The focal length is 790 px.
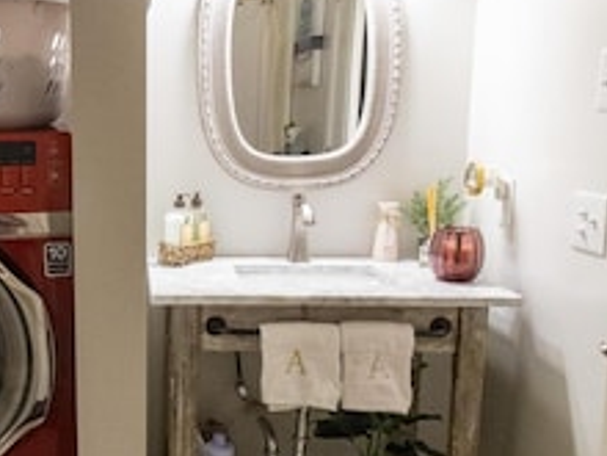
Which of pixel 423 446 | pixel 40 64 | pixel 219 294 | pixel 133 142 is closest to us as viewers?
pixel 133 142

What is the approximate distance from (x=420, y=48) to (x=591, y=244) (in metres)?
0.86

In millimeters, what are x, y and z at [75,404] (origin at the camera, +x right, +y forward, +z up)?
(-421, 1396, -327)

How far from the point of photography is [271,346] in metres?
1.87

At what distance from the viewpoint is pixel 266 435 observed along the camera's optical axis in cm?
238

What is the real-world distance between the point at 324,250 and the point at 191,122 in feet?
1.80

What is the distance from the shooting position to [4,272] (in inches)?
55.3

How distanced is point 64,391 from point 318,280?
822 millimetres

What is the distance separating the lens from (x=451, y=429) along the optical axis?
6.69ft

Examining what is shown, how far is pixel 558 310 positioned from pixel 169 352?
895 mm

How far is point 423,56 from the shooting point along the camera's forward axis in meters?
2.44

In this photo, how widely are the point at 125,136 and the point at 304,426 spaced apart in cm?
113

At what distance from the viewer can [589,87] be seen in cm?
187

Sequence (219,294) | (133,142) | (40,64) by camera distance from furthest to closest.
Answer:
1. (219,294)
2. (40,64)
3. (133,142)

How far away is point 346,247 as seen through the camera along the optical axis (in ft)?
8.04

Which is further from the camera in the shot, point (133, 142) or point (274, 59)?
point (274, 59)

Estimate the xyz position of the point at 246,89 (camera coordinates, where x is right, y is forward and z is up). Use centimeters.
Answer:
(-18, 232, 39)

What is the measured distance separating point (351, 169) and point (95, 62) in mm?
1232

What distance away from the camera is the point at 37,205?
142cm

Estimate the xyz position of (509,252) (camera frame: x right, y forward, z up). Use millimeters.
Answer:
(500, 2197, -70)

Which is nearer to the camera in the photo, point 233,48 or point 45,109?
point 45,109

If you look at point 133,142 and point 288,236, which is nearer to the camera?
point 133,142

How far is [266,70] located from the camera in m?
2.33
